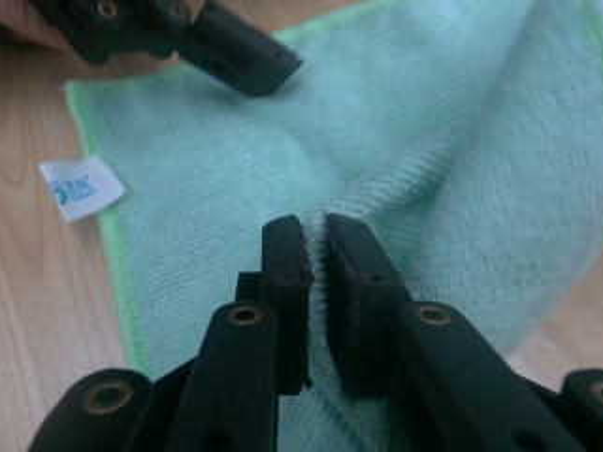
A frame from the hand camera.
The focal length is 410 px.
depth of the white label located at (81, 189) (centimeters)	15.0
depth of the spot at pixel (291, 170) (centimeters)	14.6
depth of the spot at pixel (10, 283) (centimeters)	14.4
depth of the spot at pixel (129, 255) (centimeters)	14.4
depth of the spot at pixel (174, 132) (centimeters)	16.5
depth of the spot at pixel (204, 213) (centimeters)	14.0
